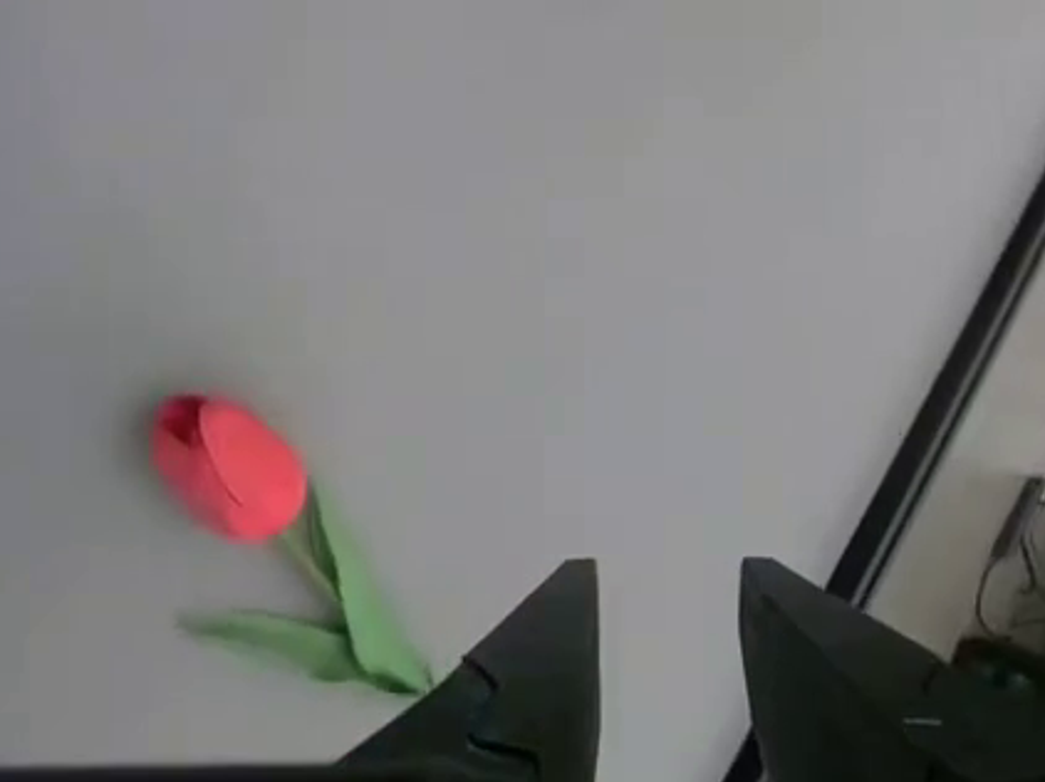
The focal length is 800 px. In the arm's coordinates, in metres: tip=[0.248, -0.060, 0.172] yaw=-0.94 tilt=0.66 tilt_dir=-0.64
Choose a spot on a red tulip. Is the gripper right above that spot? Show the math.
Red tulip: at (229, 466)
Spot straight below the gripper: (292, 430)
Error right in the image ≈ -0.024 m
Error up in the image ≈ -0.005 m
Image right, in the arm's axes = (cos(yaw), sin(yaw)) = (cos(-0.94), sin(-0.94)) = (0.590, -0.808)
Image up, in the arm's axes = (-sin(yaw), cos(yaw)) = (0.808, 0.590)
Move = error right × image right + error up × image up = -0.024 × (0.590, -0.808) + (-0.005) × (0.808, 0.590) = (-0.018, 0.016) m
New position = tip + move = (0.248, -0.060) + (-0.018, 0.016) = (0.230, -0.044) m
Length of the move = √((-0.018)² + 0.016²) = 0.024 m
Lined up (within 0.02 m)? 0.024 ≥ 0.02, so no
